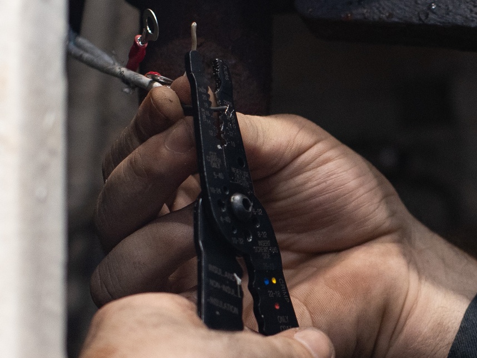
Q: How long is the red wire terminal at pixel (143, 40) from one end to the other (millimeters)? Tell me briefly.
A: Roughly 23 millimetres at its longest.
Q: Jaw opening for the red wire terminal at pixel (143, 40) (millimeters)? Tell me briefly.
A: Close to 7 millimetres.
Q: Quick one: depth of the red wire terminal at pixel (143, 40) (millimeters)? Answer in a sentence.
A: The depth is 293 millimetres.
